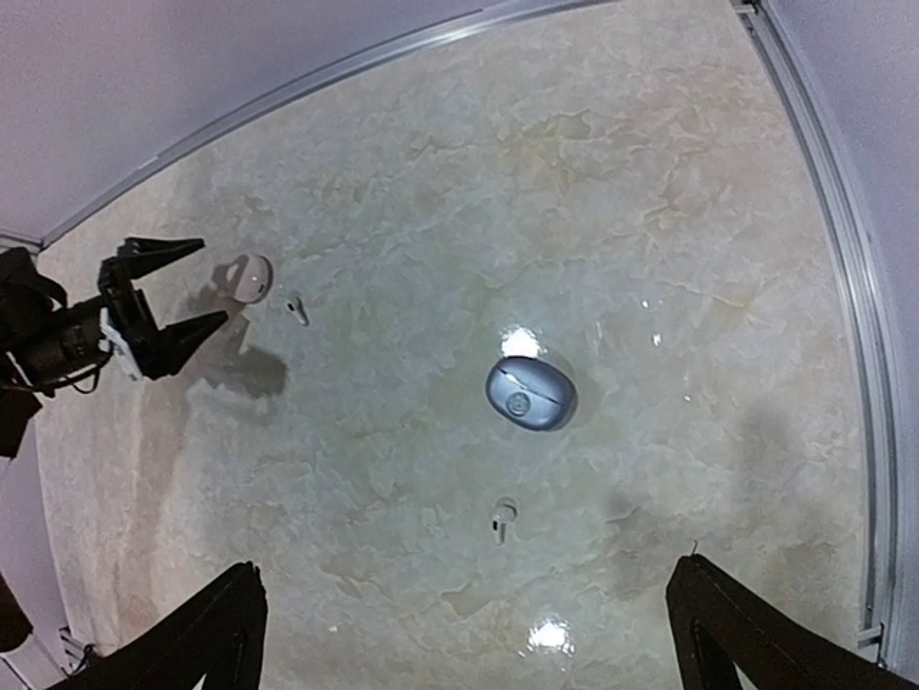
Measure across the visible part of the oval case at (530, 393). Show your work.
Physical size ≈ 4.8 cm
Edge pixels: (514, 422), (548, 364)
Size in the image = √((548 − 514)² + (422 − 364)²) = 67 px
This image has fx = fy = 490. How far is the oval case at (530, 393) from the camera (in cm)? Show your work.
Distance = focal length × physical size / size in the image = 490 × 4.8 / 67 = 35.1 cm
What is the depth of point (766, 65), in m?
0.327
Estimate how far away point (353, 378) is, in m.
0.417
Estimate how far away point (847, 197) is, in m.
0.305
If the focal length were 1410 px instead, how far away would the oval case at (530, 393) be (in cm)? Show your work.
Distance = focal length × physical size / size in the image = 1410 × 4.8 / 67 = 101.0 cm
